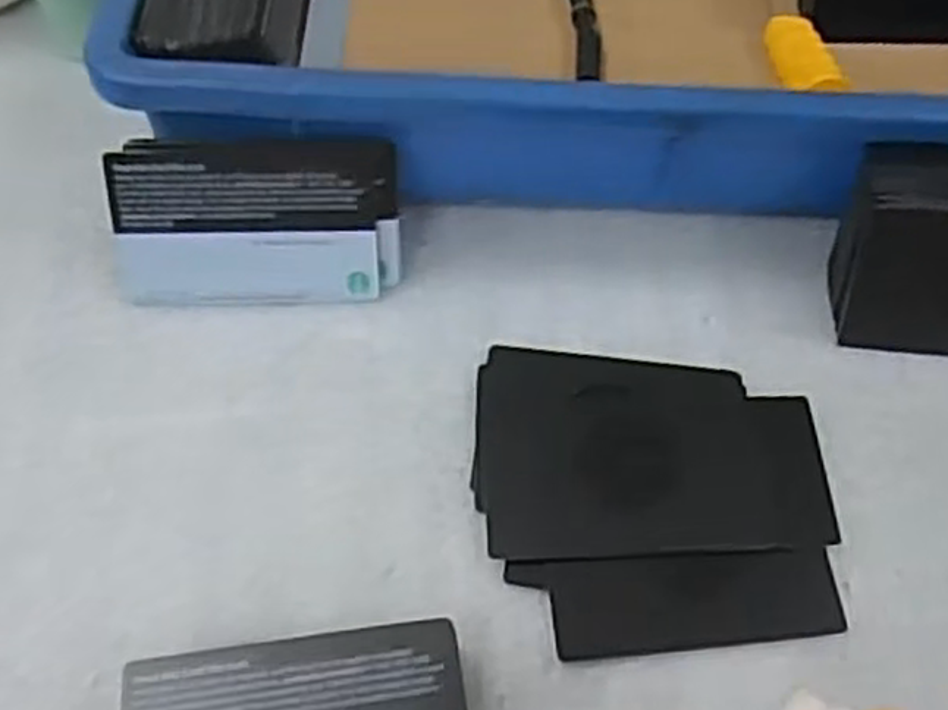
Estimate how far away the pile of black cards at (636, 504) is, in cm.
33.4
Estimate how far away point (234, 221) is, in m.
0.355
